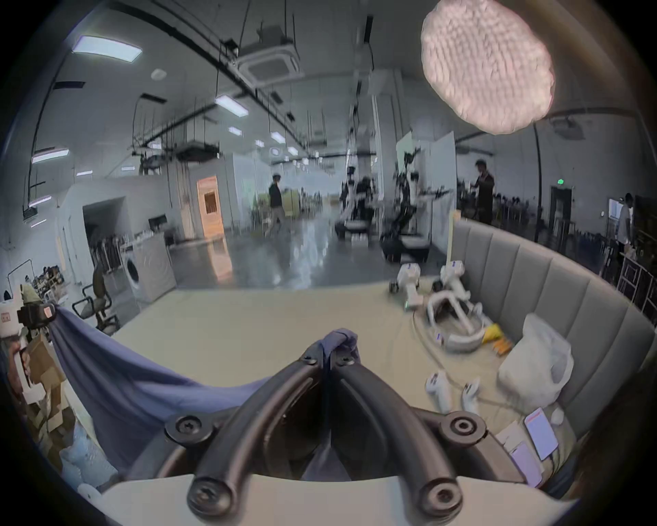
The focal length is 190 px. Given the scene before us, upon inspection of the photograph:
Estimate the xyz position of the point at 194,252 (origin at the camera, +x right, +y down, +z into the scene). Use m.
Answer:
(-3.751, -0.304, 4.583)

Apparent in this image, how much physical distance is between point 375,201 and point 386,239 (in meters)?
1.715

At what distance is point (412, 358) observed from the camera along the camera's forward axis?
551 mm

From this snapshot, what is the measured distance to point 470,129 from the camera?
17.605 ft

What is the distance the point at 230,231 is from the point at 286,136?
4354mm

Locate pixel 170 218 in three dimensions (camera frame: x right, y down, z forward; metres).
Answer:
(-6.338, -1.768, 5.973)

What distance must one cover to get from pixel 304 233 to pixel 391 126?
4304mm

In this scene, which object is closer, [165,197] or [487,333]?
[487,333]

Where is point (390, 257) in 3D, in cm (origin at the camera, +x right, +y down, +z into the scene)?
(86.7, -8.5, 261.3)

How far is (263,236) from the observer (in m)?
5.423

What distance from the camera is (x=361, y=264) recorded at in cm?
275.5

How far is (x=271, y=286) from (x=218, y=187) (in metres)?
6.268

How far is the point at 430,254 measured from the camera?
2829 mm

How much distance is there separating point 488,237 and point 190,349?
133.0 centimetres

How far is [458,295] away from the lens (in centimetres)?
74.2

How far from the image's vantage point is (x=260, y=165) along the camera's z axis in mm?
6781

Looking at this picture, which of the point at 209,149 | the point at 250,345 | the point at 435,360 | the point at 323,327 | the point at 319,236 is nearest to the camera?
the point at 435,360

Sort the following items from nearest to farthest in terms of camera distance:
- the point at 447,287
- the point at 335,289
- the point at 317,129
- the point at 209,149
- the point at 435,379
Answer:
the point at 435,379
the point at 447,287
the point at 335,289
the point at 209,149
the point at 317,129

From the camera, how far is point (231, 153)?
19.588 ft

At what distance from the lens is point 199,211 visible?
262.41 inches

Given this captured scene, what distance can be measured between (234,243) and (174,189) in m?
4.250

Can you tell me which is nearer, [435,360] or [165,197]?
[435,360]

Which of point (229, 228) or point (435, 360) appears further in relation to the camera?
point (229, 228)
